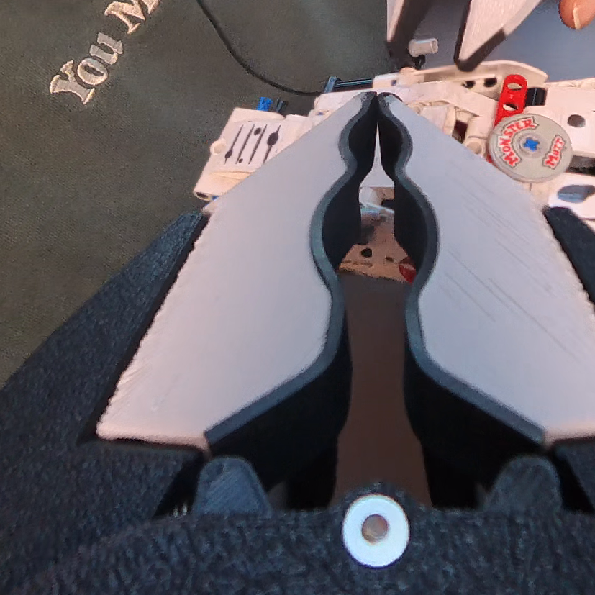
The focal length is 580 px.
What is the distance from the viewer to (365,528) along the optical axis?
0.196ft

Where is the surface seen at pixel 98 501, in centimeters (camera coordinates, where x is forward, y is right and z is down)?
(6.8, -1.9, 1.8)

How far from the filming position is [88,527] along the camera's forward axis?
2.59 inches

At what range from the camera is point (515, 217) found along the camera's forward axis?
9.0 cm

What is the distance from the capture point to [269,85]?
0.314 metres

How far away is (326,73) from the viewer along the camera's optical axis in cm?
33.4

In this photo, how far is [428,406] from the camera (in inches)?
3.02

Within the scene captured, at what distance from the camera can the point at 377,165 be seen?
15.7cm

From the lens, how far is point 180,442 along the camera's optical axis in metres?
0.071

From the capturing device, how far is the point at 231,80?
30.3cm
